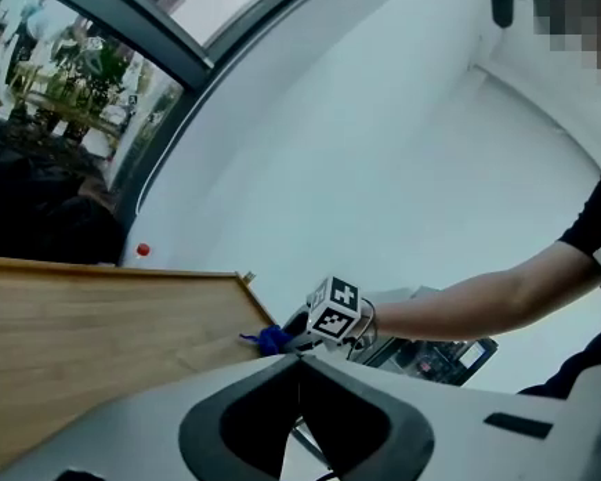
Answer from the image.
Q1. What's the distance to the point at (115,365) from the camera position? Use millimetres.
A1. approximately 174 mm

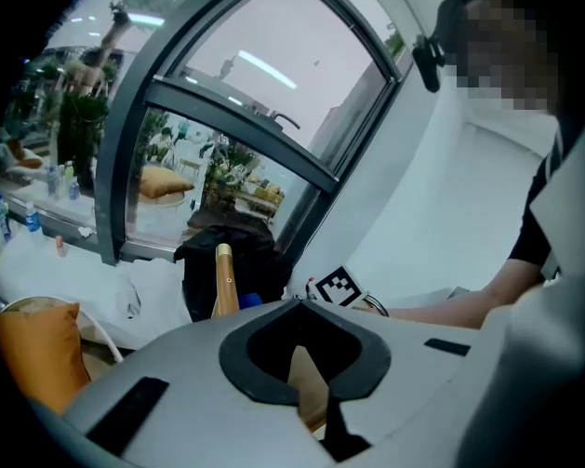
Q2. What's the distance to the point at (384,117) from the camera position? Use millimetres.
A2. approximately 527 mm

